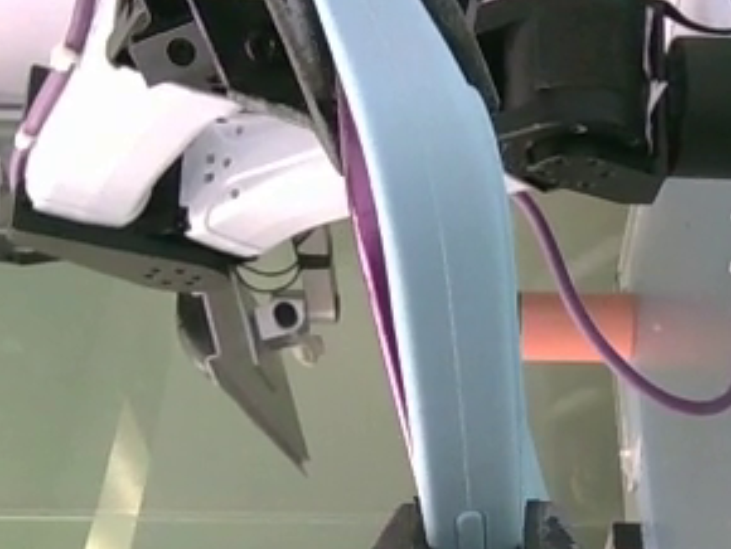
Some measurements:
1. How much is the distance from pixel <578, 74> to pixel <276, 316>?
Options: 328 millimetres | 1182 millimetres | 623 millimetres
623 millimetres
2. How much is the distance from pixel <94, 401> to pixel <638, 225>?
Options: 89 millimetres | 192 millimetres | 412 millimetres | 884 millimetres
884 millimetres
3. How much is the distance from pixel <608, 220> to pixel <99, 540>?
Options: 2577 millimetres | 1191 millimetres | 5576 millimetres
1191 millimetres
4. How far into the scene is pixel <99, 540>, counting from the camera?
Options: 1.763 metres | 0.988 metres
1.763 metres
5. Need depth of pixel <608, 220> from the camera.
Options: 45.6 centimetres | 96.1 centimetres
96.1 centimetres
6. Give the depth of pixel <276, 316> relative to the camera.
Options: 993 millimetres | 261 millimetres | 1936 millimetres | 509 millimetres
993 millimetres
